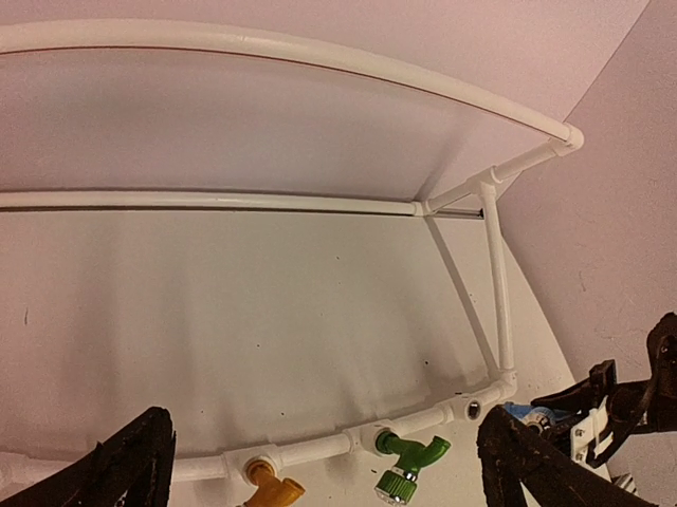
Q: Does the TCP fall short of the pipe located at [151, 34] after 12 centimetres along its heading?
A: yes
Q: Does the TCP fall short of the green faucet located at [396, 488] after 4.3 centimetres along its heading?
A: yes
Q: How far do I need to slide sideways to line up with the pipe located at [151, 34] in cm?
A: 12.6 centimetres to the left
Q: Is the gripper currently to the right of the green faucet located at [396, 488], so that it must move left?
A: no
Q: For the gripper to line up with the green faucet located at [396, 488], what vertical move in the gripper's own frame is needed in cm?
A: 24.8 centimetres down
